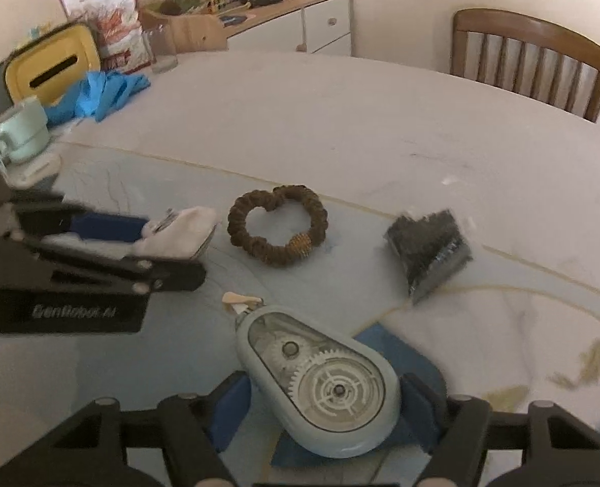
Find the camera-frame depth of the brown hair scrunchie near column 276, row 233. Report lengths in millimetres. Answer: 256 mm.
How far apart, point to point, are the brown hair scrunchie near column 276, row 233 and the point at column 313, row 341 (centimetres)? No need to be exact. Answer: 12 cm.
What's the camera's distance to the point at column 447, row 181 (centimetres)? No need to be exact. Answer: 28 cm.
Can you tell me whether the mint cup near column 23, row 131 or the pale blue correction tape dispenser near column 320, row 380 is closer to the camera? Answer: The pale blue correction tape dispenser.
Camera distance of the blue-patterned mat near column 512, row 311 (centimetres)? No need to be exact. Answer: 19 cm.
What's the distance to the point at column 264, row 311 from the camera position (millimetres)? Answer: 155 mm.
